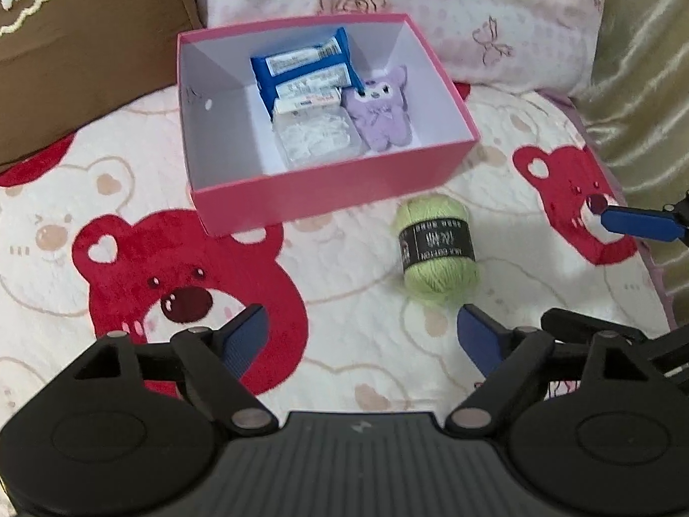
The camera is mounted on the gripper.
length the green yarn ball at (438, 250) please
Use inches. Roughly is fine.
Looks like 4 inches.
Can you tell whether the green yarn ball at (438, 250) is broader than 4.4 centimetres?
Yes.
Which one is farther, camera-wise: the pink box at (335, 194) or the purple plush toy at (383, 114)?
the purple plush toy
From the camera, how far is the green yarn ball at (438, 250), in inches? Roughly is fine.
Roughly 13 inches.
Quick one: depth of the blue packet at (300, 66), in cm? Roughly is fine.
39 centimetres.
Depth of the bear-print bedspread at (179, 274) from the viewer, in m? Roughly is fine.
0.33 metres or so.
